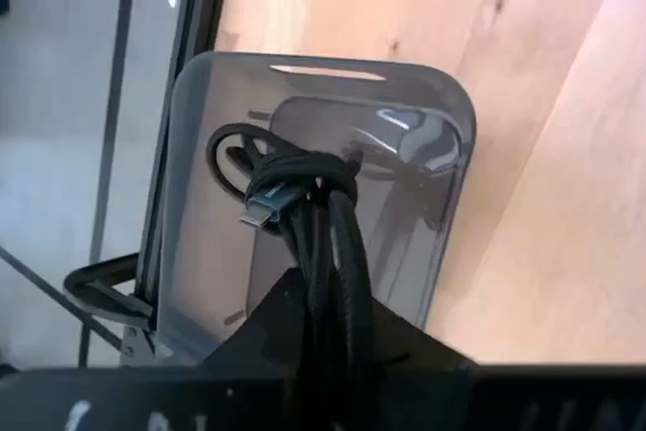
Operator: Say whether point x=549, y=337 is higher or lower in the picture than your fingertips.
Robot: Lower
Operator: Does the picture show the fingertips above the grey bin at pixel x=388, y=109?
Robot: No
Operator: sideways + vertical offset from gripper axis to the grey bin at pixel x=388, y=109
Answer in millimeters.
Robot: 50 millimeters right; 38 millimeters up
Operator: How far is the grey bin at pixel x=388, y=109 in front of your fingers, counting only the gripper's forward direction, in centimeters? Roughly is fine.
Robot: Approximately 14 centimeters
